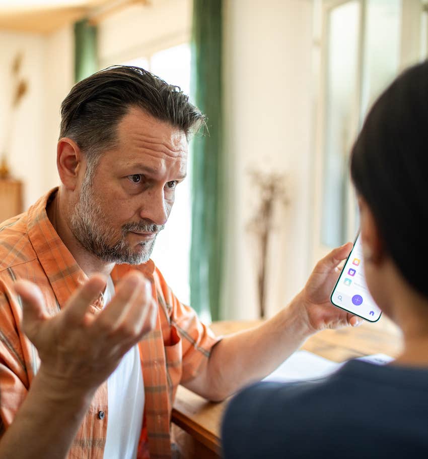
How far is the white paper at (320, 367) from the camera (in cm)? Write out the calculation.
Edge pixels: (276, 369), (392, 359)
Physical span ≈ 31.0 cm
Span in the image = √((392 - 276)² + (369 - 359)²) = 116 px
Focal length ≈ 510 px
Distance = focal length × physical span / span in the image = 510 × 31.0 / 116 = 136.3 cm
